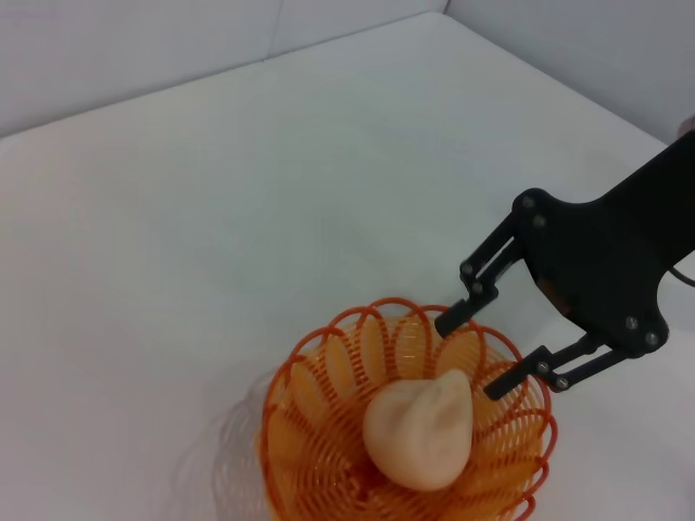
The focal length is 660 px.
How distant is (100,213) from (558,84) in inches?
25.40

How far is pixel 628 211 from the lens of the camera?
0.302 m

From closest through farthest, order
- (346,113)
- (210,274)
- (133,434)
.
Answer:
(133,434) < (210,274) < (346,113)

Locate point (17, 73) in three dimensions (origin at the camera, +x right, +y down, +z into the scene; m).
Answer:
(-0.209, -0.124, 0.433)

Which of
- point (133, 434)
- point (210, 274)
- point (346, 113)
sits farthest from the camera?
point (346, 113)

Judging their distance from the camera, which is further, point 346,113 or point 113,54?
point 346,113

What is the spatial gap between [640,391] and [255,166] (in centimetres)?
32.8

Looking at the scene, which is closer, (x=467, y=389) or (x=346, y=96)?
(x=467, y=389)

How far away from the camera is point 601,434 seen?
43.1 cm

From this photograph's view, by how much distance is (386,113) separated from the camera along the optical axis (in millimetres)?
650

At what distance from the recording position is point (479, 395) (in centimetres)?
39.3

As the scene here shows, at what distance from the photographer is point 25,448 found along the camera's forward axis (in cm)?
30.4

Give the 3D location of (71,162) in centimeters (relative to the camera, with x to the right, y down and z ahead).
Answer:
(-18.2, -6.8, 45.1)

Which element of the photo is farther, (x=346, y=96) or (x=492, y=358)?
(x=346, y=96)

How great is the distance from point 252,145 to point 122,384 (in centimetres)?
25.2

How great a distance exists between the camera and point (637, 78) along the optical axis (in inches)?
31.93

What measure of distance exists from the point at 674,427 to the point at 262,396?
29.2 centimetres

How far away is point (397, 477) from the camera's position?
331 mm

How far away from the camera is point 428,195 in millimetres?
569

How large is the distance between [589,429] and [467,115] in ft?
1.257

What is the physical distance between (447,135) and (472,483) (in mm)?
395

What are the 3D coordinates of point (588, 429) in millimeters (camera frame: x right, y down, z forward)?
(160, 107, 431)

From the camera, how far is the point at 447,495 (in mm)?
346
